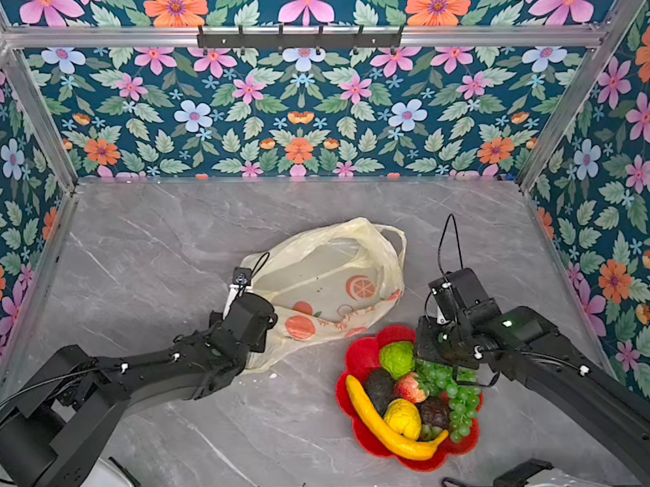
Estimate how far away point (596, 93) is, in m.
1.011
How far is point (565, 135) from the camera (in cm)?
111.7
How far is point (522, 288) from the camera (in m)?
1.032
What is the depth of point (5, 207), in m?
1.016
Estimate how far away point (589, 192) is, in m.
1.045
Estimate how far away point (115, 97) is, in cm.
107.6
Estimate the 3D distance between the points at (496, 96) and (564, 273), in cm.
43.9
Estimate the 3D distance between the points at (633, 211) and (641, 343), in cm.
24.9
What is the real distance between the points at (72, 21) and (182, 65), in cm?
22.3
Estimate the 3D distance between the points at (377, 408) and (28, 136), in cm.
94.7
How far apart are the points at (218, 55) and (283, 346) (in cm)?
61.0
